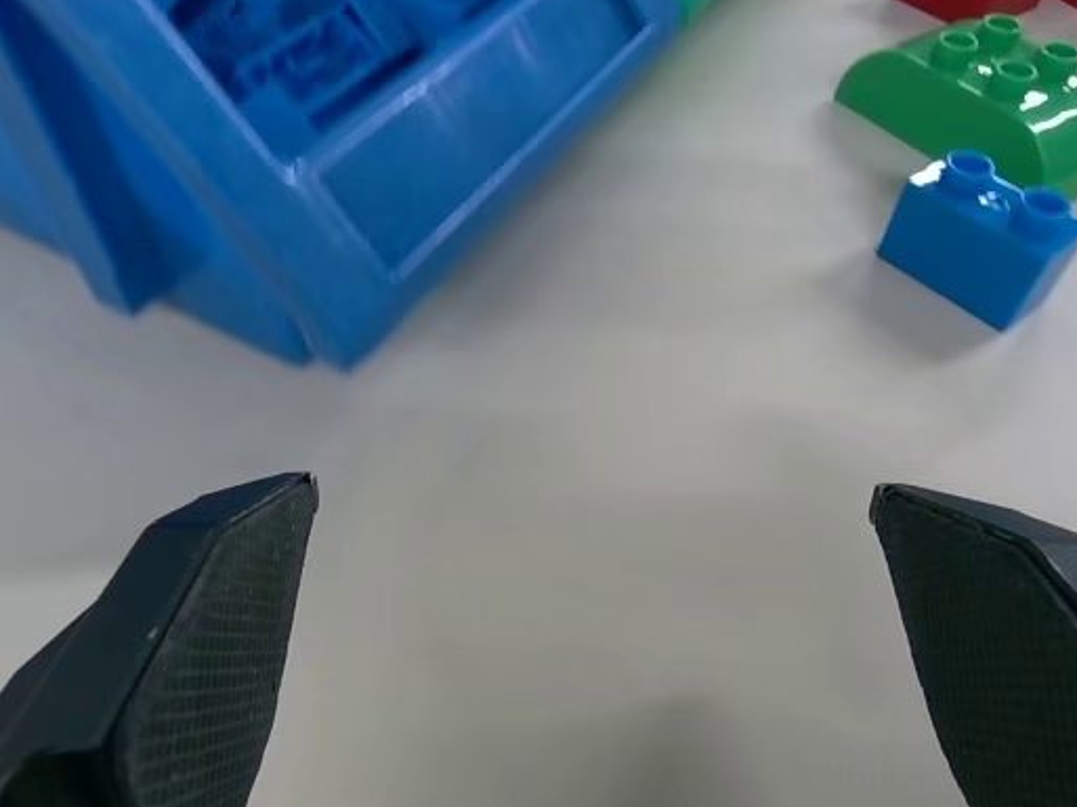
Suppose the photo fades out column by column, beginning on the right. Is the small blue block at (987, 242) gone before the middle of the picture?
Yes.
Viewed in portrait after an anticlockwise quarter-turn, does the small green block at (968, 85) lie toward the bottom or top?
Top.
